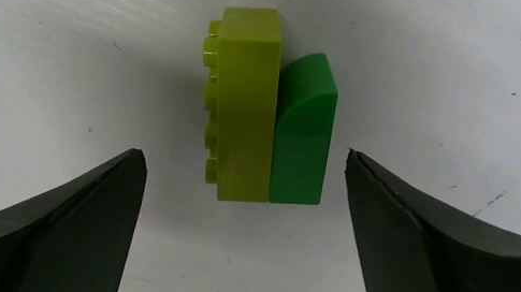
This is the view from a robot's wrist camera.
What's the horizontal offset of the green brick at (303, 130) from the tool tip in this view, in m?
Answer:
0.020 metres right, approximately.
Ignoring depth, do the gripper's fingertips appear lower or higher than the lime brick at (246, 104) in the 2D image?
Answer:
The gripper's fingertips are lower in the 2D image.
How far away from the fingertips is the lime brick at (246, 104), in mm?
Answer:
Distance is 25 millimetres.
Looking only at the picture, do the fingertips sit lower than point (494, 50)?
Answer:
Yes.
